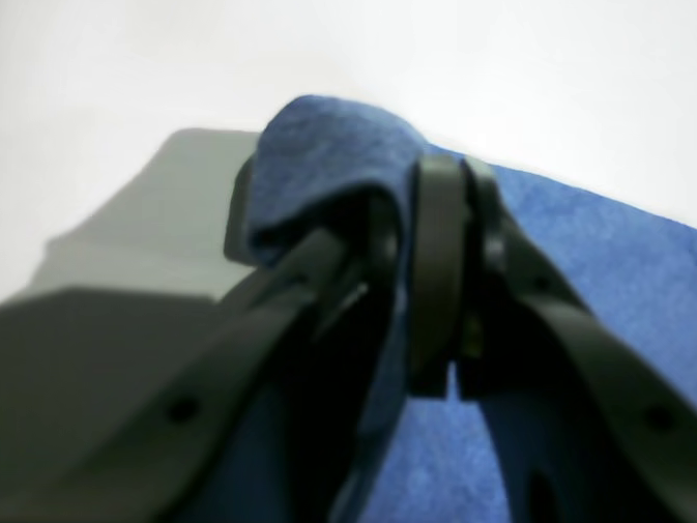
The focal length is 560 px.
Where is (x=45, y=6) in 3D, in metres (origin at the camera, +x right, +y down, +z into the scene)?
(-0.063, -0.054, 0.127)

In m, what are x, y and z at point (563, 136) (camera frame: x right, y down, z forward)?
(0.101, -0.059, 0.250)

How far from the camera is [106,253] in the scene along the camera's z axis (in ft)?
0.438

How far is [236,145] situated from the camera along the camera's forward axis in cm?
15.2

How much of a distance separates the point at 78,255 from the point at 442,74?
0.442ft

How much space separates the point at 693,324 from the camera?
33.7 cm

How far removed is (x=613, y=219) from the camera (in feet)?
0.898

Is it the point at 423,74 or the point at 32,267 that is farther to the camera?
the point at 423,74

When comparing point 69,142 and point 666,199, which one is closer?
point 69,142

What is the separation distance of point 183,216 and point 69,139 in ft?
0.095

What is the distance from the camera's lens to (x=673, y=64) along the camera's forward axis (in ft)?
1.112

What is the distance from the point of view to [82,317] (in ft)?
0.430

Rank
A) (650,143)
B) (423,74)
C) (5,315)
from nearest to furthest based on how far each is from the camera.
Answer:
(5,315) → (423,74) → (650,143)

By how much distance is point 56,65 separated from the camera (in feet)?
0.418

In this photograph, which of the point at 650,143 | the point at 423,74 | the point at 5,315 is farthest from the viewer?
the point at 650,143

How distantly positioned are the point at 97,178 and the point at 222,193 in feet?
0.095

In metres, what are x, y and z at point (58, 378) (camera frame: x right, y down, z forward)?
(-0.059, 0.024, 0.128)

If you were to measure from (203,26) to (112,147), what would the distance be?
41 mm

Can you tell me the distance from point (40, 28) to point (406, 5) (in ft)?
0.378

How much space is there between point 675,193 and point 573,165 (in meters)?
0.120

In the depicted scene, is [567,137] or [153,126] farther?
[567,137]

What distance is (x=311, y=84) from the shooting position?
166 millimetres

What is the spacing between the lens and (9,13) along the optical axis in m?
0.123
